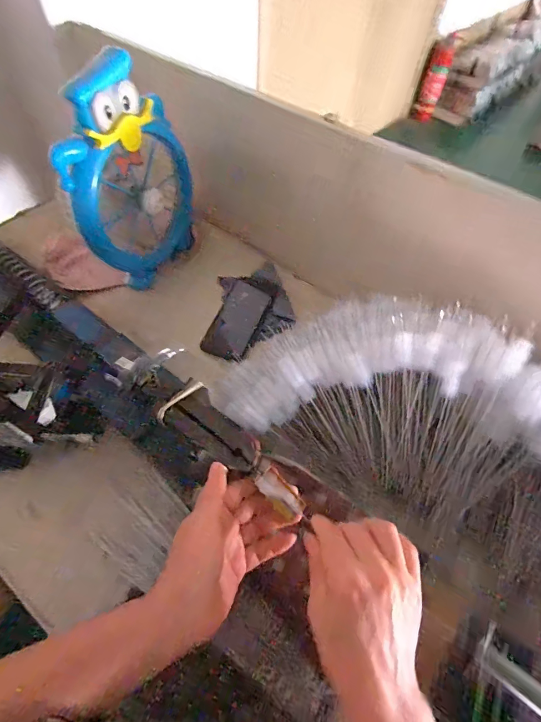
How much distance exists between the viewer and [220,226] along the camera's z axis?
737mm

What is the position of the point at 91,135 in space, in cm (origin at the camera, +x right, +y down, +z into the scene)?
(-22.8, -28.8, 47.2)

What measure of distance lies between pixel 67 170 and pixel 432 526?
2.158 ft

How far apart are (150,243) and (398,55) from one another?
2258 mm

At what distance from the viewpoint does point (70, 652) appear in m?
0.264

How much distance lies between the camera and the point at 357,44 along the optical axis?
1.841m

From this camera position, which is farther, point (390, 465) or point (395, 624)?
point (390, 465)

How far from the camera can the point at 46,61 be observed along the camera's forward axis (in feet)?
3.164

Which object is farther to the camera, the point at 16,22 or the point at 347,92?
the point at 347,92

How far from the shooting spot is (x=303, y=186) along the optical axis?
710mm

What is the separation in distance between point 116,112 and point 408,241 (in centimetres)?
53.5

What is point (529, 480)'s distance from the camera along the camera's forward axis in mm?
420

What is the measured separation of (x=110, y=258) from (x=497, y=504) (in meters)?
0.653

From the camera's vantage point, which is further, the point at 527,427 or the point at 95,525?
the point at 95,525

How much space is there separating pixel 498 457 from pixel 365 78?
232.9 centimetres

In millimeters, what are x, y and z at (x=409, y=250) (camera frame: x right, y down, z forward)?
(273, -219, 722)

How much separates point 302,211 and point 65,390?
525 mm

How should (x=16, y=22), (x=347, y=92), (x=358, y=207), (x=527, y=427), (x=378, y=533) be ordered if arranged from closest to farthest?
(x=378, y=533), (x=527, y=427), (x=358, y=207), (x=16, y=22), (x=347, y=92)

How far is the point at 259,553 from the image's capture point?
13.51 inches

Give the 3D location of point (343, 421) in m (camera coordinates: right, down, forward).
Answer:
(0.094, 0.077, 0.475)

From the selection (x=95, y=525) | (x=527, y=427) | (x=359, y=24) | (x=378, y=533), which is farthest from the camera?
(x=359, y=24)

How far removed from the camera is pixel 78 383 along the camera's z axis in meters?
0.476

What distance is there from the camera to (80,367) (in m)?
0.473
